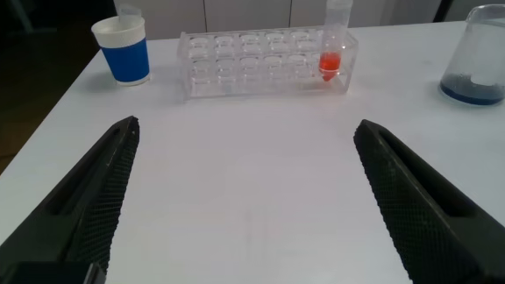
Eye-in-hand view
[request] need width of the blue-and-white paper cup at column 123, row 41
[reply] About 0.063 m.
